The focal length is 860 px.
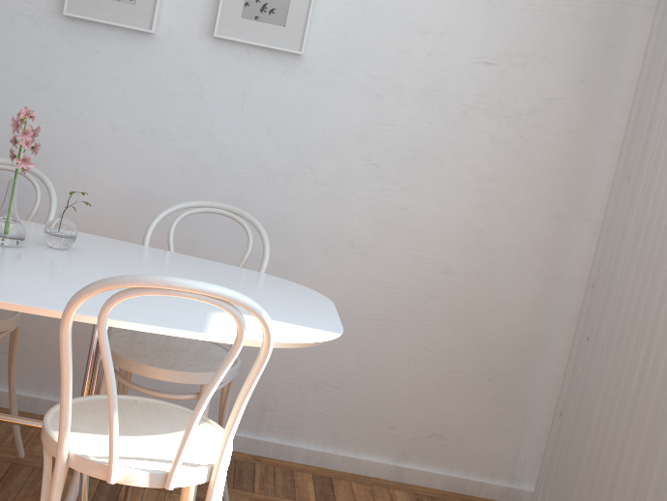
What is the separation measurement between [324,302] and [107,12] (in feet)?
4.35

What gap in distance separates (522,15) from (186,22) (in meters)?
1.16

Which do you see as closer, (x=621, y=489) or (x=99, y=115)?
(x=621, y=489)

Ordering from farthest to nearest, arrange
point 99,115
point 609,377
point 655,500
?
point 99,115 > point 609,377 > point 655,500

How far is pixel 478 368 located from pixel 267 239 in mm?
1032

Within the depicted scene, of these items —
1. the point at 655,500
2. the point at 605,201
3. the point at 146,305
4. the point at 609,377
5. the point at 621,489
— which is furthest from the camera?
the point at 605,201

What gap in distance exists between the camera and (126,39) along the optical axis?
289cm

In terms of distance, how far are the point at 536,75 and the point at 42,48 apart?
5.62ft

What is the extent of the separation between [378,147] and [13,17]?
134 cm

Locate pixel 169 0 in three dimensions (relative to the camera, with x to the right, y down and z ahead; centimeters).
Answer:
(-56, -85, 288)

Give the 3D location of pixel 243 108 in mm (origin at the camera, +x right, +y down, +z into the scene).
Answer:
(-315, -493, 2959)

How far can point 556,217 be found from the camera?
10.2ft

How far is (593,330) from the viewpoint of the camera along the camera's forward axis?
2838mm

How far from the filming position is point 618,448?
2558 mm

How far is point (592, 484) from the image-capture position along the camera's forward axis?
8.69 ft

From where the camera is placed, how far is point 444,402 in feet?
10.5

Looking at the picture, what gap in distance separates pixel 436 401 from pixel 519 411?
309 millimetres

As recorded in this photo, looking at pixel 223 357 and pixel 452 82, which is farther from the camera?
pixel 452 82

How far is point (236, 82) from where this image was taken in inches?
116

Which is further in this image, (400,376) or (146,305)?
(400,376)

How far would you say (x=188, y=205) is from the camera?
2.66 meters

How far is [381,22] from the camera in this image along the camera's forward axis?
2950 mm

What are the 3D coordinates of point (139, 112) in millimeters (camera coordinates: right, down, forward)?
(-673, -479, 2931)
